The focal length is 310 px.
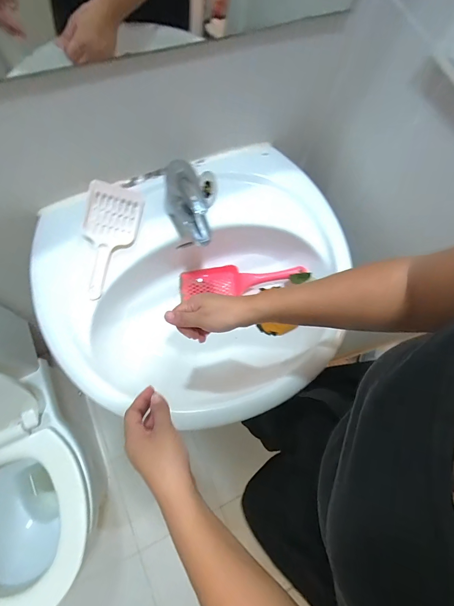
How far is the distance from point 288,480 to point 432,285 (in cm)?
86.1

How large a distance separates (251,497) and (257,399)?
23.30 inches

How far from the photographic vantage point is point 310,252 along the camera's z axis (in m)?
0.605

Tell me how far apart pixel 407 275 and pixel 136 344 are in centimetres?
46.5

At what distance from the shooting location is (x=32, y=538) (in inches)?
33.11

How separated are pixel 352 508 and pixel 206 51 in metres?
0.529

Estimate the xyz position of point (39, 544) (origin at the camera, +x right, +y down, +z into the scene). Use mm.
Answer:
(-511, 656, 840)

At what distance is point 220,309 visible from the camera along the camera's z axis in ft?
1.315

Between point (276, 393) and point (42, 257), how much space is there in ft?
1.482

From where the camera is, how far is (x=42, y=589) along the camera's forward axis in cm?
66.8

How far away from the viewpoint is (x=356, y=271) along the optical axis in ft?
1.235

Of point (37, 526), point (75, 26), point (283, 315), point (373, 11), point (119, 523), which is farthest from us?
point (119, 523)

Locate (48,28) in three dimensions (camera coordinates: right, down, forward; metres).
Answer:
(-0.492, -0.754, 0.850)

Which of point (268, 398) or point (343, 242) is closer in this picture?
point (268, 398)

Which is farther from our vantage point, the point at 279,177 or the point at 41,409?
the point at 41,409

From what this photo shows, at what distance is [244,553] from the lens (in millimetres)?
289

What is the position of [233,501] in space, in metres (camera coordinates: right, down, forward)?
(0.023, 0.737, 1.149)

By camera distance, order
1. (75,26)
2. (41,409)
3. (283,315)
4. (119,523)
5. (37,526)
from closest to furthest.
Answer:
(283,315), (75,26), (41,409), (37,526), (119,523)

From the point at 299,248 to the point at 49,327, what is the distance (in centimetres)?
46.7

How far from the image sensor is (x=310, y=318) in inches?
15.81

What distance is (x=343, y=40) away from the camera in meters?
0.485

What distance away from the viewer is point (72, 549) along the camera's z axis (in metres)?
0.722
